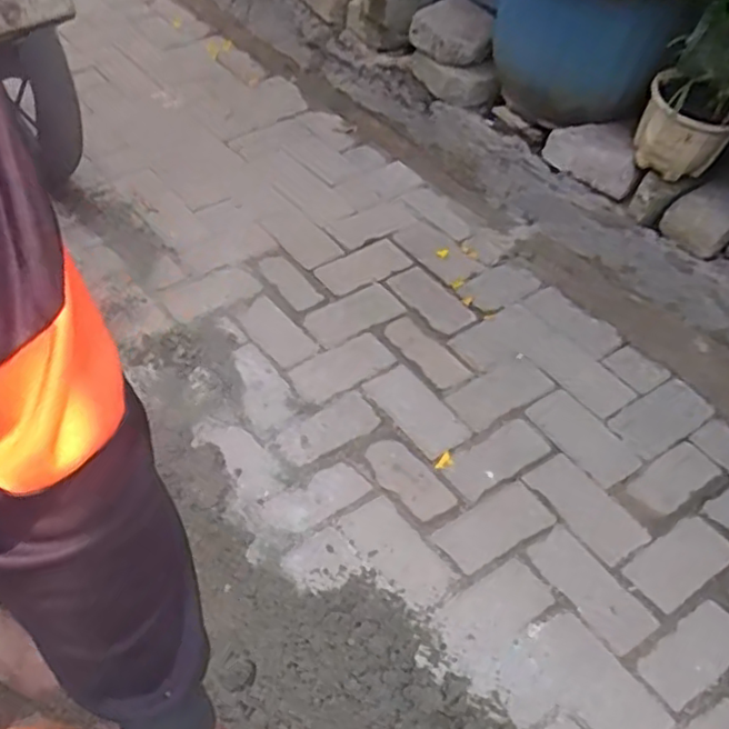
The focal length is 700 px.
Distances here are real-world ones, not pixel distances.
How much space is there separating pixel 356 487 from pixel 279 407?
0.693 ft

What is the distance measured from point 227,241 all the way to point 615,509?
0.95 meters

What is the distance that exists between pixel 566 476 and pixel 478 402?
0.661ft

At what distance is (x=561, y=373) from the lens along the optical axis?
1.34m

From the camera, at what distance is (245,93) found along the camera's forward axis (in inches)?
75.89

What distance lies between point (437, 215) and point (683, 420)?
683 millimetres

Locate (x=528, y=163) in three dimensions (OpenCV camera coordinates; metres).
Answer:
(0.335, -0.407, 1.580)

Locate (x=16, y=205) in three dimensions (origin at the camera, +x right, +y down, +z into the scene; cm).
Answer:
(-11.8, -5.2, 23.4)

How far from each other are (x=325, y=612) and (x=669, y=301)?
923 millimetres

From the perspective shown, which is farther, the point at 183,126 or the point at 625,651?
the point at 183,126

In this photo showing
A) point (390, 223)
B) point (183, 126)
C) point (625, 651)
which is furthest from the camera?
point (183, 126)

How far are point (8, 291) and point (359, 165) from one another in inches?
61.26

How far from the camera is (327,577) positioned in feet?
3.39

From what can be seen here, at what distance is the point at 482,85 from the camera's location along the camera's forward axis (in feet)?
5.33

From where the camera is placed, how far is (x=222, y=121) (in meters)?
1.87

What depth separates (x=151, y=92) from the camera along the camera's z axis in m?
1.91

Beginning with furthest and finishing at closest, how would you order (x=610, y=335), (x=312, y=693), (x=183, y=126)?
(x=183, y=126) → (x=610, y=335) → (x=312, y=693)

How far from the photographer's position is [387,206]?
1639 millimetres

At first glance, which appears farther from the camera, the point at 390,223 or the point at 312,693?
the point at 390,223

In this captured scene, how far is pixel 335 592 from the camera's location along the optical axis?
39.78 inches

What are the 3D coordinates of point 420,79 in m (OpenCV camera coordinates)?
(0.115, -0.625, 1.692)

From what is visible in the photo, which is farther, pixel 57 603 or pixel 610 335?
pixel 610 335

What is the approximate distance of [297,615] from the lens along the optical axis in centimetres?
95.7
